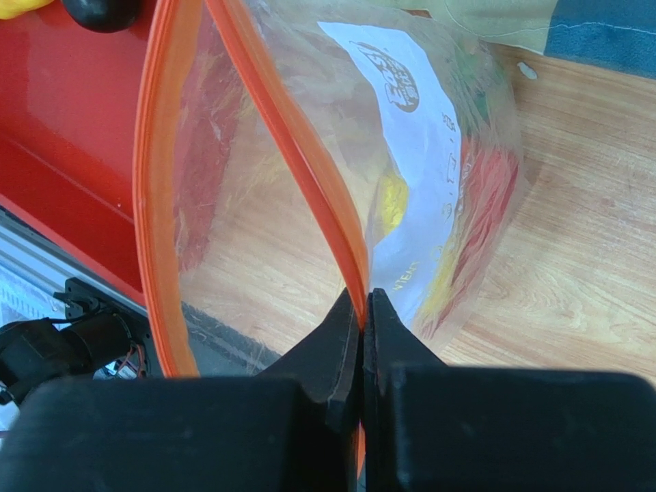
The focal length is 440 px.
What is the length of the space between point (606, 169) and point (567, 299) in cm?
10.1

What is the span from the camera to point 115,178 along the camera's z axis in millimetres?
515

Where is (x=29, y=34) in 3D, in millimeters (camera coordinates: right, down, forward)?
(-336, -239, 520)

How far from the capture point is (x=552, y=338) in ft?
1.10

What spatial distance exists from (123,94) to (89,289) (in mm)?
261

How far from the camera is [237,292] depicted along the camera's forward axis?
0.48m

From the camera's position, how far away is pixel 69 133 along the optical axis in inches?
20.99

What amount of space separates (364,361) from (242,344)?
1.419 ft

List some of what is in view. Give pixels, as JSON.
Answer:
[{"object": "bag", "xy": [465, 195]}]

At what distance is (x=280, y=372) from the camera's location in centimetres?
8.1

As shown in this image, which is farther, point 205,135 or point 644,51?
point 205,135

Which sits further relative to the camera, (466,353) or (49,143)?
(49,143)

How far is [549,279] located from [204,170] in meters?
0.33

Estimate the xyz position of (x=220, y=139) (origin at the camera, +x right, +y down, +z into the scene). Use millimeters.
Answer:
(-102, -102, 431)

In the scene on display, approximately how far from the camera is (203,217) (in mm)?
466

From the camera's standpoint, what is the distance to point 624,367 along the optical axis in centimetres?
31.6

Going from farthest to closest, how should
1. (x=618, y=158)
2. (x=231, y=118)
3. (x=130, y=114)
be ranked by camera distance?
1. (x=130, y=114)
2. (x=231, y=118)
3. (x=618, y=158)

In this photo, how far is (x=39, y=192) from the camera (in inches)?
20.15
